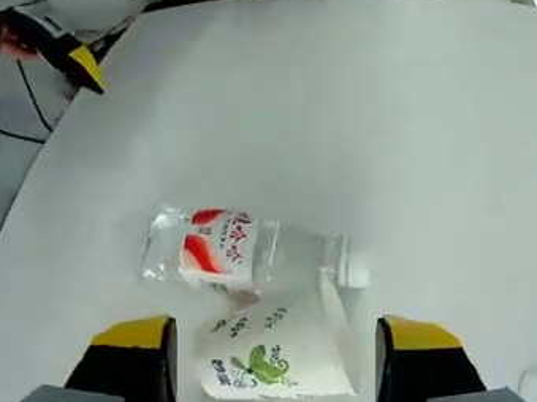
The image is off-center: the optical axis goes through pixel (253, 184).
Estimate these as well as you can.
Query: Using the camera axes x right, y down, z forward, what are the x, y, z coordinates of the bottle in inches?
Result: -0.9, 1.9, 7.5
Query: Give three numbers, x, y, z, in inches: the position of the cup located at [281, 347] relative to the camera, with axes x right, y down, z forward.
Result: 0.2, 3.4, 5.8
